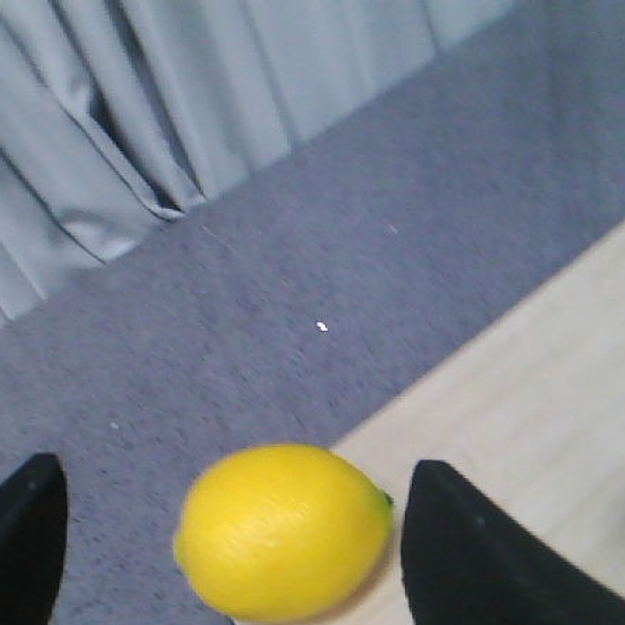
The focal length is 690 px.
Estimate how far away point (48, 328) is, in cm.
57.1
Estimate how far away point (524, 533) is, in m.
0.09
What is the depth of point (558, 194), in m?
0.49
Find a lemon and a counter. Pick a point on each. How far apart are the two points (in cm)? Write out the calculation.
Lemon: pixel (283, 531), depth ~ 25.7 cm
Counter: pixel (212, 337), depth ~ 49.1 cm
Offset across the image ~ 7.2 cm
Depth offset = 49.1 - 25.7 = 23.4 cm
Total distance = sqrt(offset across the image**2 + depth offset**2) = sqrt(7.2**2 + 23.4**2) = 24.5 cm
